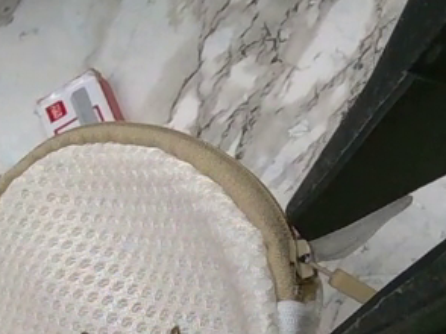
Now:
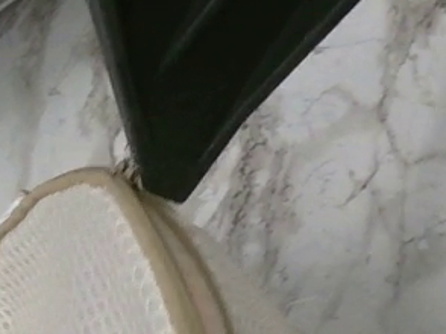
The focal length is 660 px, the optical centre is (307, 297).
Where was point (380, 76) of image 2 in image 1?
out of view
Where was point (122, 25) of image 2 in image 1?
moved
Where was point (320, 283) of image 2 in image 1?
[405, 264]
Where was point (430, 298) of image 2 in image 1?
out of view
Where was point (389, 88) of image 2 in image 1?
out of view
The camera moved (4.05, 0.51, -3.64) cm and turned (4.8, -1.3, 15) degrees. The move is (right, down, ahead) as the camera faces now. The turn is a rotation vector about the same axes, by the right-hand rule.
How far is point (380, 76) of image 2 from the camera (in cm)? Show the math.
In image 1: out of view, so can't triangulate
Estimated depth ≈ 34.5 cm
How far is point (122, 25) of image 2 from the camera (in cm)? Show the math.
In image 1: it moved, so can't triangulate
Estimated depth ≈ 13.9 cm
